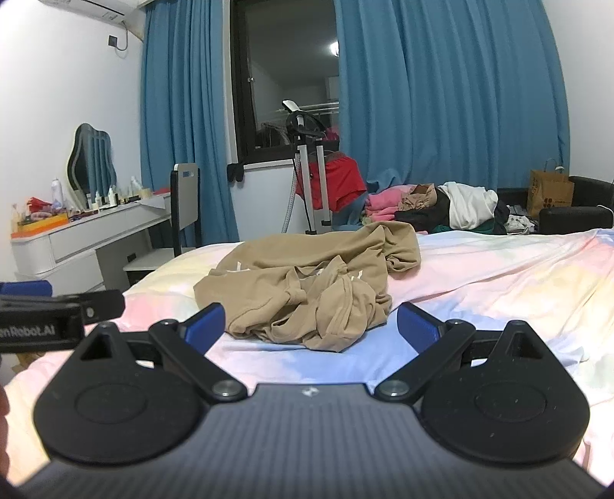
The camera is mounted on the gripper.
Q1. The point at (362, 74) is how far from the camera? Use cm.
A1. Somewhere near 147.2 centimetres.

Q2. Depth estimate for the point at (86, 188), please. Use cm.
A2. It's 129.1 centimetres away.

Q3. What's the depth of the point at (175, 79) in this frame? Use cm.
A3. That's 162.7 centimetres.

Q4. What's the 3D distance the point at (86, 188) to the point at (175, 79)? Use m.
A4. They're about 0.972 metres apart.

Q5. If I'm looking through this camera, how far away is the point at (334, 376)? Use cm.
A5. Its depth is about 29.7 centimetres.

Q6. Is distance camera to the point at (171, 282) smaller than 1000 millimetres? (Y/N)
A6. Y

